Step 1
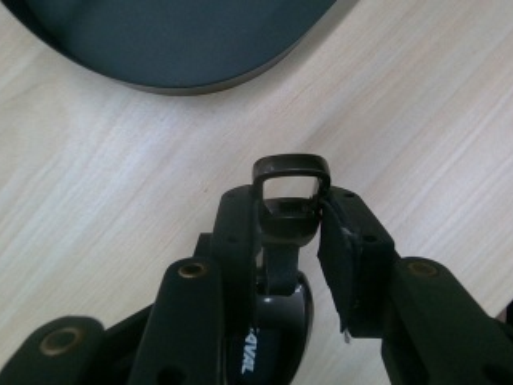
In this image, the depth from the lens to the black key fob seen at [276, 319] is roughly six inches.
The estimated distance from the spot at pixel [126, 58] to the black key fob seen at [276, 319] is five inches.
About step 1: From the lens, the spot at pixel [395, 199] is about seven inches away.
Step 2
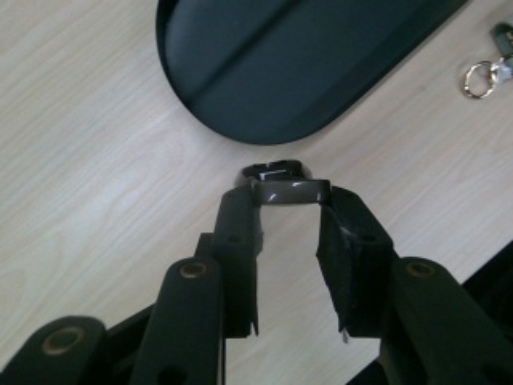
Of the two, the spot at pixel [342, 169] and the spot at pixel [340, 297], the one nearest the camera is the spot at pixel [340, 297].
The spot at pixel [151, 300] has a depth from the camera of eleven inches.
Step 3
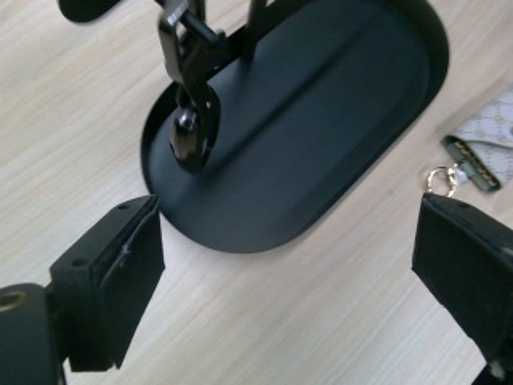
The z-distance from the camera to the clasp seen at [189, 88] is seven inches.
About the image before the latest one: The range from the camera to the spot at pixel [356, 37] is eleven inches.
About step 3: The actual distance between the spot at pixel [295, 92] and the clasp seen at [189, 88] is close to six inches.
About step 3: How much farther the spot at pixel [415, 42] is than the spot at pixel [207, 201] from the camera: two inches.
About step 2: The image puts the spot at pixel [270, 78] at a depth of eleven inches.
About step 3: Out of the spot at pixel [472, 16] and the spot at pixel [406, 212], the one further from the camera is the spot at pixel [472, 16].
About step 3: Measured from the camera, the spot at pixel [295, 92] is twelve inches away.
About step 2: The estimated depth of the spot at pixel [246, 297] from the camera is three inches.
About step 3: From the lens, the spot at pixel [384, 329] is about eleven inches away.
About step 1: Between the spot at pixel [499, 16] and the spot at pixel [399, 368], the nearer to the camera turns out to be the spot at pixel [399, 368].
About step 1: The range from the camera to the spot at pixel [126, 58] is six inches.
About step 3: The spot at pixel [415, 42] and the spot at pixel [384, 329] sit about ten inches from each other.
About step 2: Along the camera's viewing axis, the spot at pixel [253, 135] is eleven inches out.
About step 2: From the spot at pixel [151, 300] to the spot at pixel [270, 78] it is eight inches.
